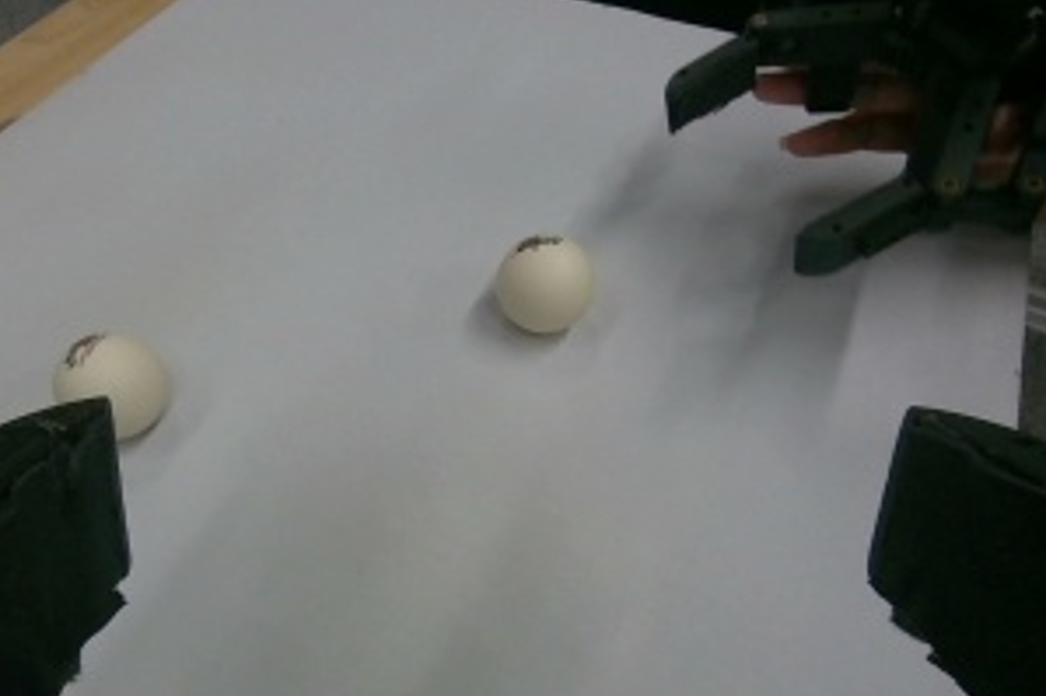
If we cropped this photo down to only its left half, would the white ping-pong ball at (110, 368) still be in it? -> Yes.
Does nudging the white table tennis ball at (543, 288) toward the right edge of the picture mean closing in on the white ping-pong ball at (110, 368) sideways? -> No.
